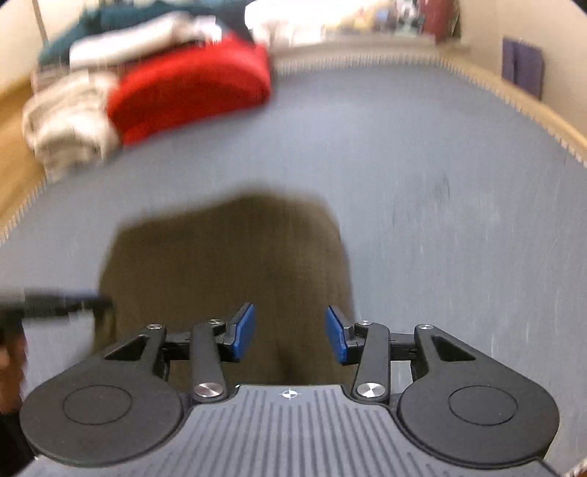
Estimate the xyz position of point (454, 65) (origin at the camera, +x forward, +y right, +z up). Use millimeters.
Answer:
(896, 752, 818)

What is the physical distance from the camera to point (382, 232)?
0.36 m

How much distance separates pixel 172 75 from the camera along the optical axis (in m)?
0.67

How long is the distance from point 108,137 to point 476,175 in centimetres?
110.7

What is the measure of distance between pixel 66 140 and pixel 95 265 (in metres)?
0.79

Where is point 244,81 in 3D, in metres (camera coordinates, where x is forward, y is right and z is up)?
(0.721, -0.133, 0.487)

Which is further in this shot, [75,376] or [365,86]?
[365,86]

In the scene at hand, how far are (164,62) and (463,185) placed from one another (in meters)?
0.91

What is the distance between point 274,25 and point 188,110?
2.310ft

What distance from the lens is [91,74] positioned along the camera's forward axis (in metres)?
0.70

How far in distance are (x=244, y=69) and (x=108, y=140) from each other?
55.8 centimetres

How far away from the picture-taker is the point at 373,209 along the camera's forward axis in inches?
15.45

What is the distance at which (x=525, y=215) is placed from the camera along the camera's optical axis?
12.42 inches

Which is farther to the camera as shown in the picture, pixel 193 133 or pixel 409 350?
pixel 193 133

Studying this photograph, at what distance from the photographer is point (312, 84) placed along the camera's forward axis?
894mm

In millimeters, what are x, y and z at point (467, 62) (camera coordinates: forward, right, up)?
(842, 794, 811)

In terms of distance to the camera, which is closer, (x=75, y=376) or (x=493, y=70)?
(x=75, y=376)

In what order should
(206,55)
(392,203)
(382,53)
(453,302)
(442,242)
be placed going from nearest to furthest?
(453,302)
(442,242)
(392,203)
(206,55)
(382,53)

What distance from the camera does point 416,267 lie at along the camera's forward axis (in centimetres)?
30.9

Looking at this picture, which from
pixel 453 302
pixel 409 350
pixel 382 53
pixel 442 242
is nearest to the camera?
pixel 409 350

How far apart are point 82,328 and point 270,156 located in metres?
0.48

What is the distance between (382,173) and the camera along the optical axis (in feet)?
1.48

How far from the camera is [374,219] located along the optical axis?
1.240 feet
